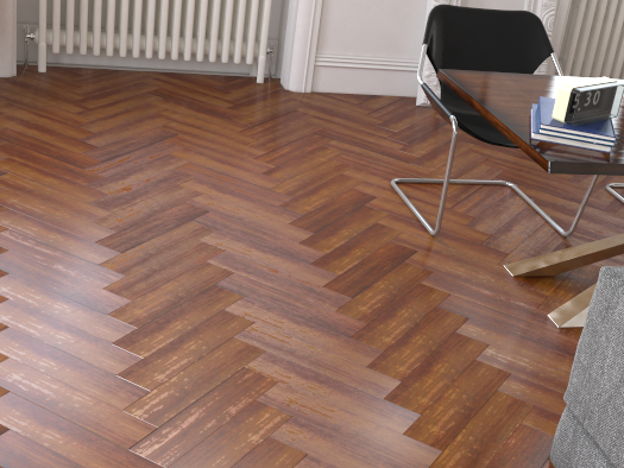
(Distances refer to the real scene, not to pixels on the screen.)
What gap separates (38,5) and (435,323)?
11.0 feet

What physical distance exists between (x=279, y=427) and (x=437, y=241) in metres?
1.62

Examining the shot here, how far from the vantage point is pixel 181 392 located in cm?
321

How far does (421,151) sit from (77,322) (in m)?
2.55

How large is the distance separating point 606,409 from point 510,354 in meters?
0.86

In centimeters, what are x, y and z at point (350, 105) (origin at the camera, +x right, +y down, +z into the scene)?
(22, -75, 615)

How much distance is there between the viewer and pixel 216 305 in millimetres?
3742

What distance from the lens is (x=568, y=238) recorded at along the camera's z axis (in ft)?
15.5

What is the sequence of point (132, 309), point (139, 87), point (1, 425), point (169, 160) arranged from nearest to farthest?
point (1, 425) < point (132, 309) < point (169, 160) < point (139, 87)

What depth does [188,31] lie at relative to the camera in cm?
608

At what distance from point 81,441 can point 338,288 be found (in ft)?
4.39

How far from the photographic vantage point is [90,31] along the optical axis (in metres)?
6.05

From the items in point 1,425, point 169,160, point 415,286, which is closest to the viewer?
point 1,425

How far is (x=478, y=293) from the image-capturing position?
4.09 meters

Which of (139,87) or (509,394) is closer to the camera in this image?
(509,394)

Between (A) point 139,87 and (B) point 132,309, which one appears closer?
(B) point 132,309

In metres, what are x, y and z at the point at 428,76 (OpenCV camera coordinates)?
(0.69, -0.93, 6.23)

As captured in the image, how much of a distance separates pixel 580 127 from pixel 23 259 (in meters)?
2.04

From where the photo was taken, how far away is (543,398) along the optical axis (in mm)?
3437

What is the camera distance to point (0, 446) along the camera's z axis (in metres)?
2.87

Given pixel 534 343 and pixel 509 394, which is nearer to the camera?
pixel 509 394

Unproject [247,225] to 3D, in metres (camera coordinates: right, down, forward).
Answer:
(-0.27, -0.04, 4.44)

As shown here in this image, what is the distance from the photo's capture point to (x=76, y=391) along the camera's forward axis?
3153 mm
